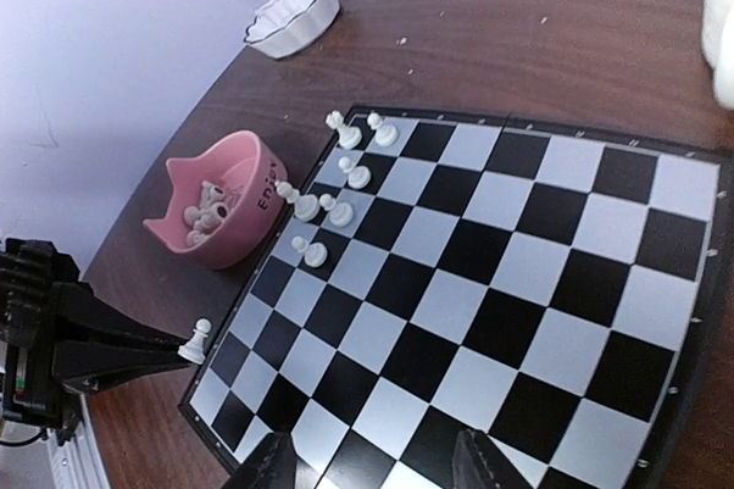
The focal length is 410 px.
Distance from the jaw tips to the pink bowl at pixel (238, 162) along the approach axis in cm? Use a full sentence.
For the fingertips to be even with the pink bowl, the arm must advance 32.9 cm.
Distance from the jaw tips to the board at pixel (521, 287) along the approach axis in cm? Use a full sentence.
For the fingertips to be even with the board, the arm must advance 9.9 cm.
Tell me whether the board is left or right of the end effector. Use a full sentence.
Relative to my fingers, the board is on my right.
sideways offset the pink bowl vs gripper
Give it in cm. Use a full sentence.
To be in line with the pink bowl, the fingertips should slide 13.3 cm to the left.
